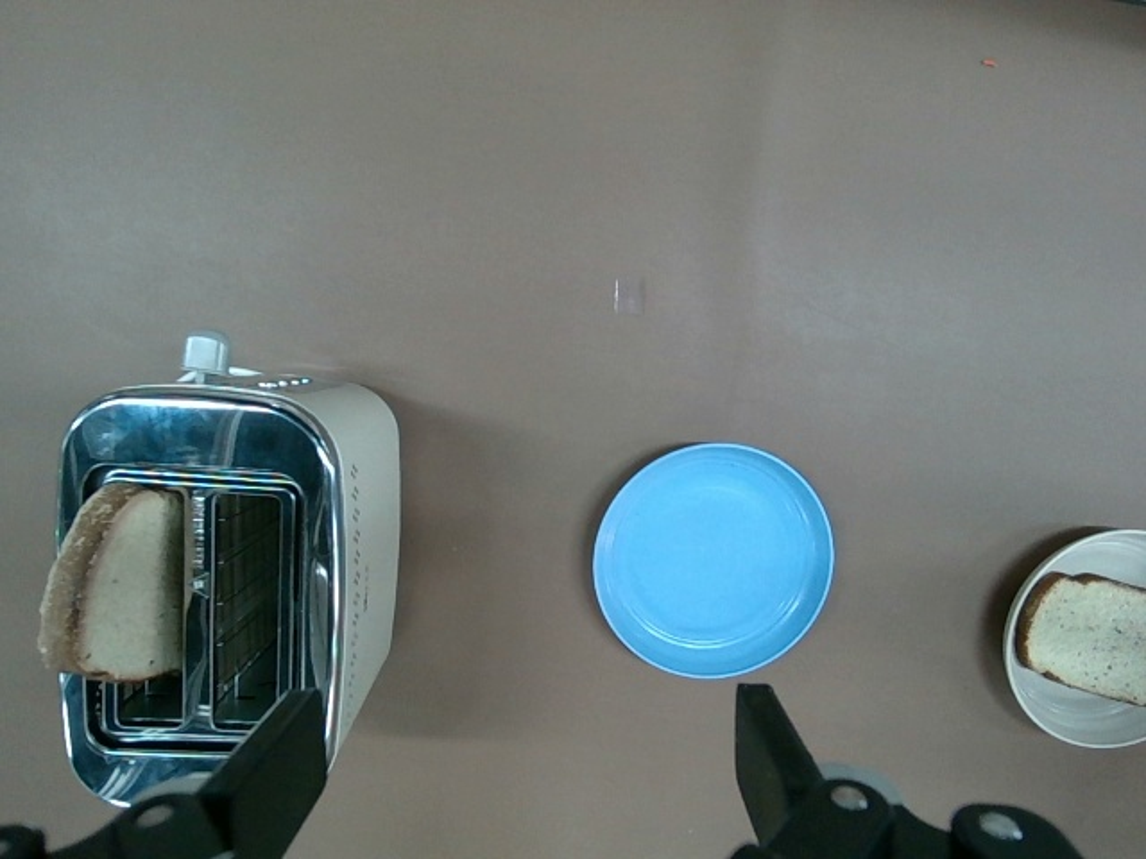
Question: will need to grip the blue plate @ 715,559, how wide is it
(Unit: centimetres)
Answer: 19.9 centimetres.

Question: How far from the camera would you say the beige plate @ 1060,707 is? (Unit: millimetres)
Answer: 611 millimetres.

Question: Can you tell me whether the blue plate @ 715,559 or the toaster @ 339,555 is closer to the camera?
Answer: The toaster.

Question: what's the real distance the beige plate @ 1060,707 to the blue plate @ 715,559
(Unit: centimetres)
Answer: 34.5 centimetres.

